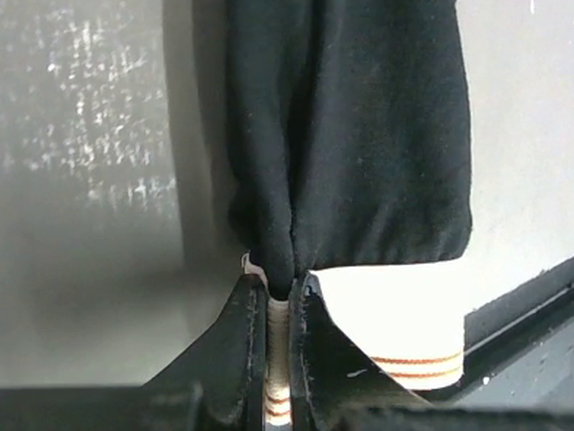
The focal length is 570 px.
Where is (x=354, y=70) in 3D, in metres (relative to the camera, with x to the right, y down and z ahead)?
(0.017, -0.037, 0.145)

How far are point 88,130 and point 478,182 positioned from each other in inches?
6.07

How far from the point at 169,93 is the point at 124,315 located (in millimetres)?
52

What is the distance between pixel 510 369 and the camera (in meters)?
0.280

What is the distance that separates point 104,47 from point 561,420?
10.6cm

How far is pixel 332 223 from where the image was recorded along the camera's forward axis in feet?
0.482

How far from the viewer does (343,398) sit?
2.90 inches

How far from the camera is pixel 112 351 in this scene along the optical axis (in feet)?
0.432

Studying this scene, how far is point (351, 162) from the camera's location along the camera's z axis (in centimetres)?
14.7

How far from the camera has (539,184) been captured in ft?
0.835

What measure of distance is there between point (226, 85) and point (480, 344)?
207mm

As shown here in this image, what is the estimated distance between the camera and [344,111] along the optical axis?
0.144m

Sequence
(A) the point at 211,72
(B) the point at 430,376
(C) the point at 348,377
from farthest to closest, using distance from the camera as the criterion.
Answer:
1. (B) the point at 430,376
2. (A) the point at 211,72
3. (C) the point at 348,377

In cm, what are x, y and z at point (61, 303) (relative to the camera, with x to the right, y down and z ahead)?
(-4.8, 1.9, 12.0)

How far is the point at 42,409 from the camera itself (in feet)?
0.109

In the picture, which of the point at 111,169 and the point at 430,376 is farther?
the point at 430,376

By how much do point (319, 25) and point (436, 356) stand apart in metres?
0.092

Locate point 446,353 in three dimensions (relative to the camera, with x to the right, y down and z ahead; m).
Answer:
(0.044, 0.038, 0.157)

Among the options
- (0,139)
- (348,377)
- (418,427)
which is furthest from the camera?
(0,139)

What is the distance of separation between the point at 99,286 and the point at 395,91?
0.291 feet

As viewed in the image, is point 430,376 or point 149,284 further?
point 430,376

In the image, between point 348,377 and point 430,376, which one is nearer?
point 348,377

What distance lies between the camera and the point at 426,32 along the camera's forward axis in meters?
0.149
